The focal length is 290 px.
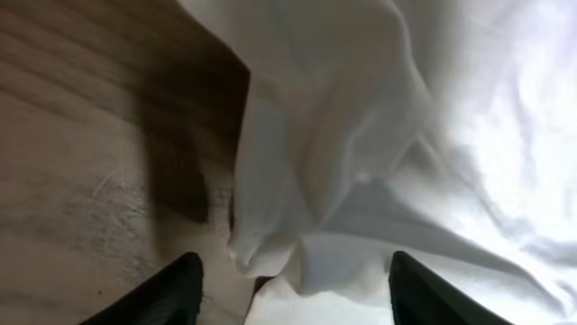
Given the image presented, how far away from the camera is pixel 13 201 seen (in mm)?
95

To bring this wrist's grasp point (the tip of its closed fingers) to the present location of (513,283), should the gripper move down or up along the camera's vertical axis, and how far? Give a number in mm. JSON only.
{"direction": "down", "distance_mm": 29}

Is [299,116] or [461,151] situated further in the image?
[461,151]

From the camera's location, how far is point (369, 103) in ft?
0.313

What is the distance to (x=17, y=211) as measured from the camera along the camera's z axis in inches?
3.79

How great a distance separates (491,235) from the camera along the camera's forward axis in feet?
0.451

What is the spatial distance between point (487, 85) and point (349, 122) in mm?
60

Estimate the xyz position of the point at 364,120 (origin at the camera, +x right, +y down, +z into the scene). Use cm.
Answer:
(2.4, -1.4, 9.7)

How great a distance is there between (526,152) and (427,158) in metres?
0.050

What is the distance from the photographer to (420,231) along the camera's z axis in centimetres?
12.6

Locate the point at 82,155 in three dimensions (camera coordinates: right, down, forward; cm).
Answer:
(-6.8, -0.2, 9.4)

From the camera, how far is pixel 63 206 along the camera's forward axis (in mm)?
98

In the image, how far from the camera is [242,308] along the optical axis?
128 millimetres

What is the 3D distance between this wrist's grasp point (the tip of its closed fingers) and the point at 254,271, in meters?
0.030

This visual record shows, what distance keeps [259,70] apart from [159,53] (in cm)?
3.1

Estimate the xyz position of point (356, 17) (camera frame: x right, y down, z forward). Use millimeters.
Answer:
(20, -45, 90)

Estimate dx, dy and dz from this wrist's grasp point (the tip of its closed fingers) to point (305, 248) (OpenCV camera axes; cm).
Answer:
(0.7, 0.0, 2.0)

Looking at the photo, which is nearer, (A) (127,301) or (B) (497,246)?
(A) (127,301)

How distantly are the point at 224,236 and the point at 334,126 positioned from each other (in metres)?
0.060

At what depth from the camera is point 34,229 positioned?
0.099 meters

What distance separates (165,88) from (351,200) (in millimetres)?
78

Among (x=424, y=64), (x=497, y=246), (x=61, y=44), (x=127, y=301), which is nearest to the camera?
(x=127, y=301)

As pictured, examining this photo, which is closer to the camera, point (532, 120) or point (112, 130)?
point (112, 130)

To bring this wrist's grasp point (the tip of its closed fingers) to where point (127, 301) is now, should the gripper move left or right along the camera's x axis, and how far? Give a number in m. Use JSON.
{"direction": "left", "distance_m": 0.034}

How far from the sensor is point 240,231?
109 millimetres

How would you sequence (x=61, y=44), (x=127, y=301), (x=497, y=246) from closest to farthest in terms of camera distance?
(x=127, y=301), (x=61, y=44), (x=497, y=246)

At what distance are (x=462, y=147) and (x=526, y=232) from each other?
0.066 m
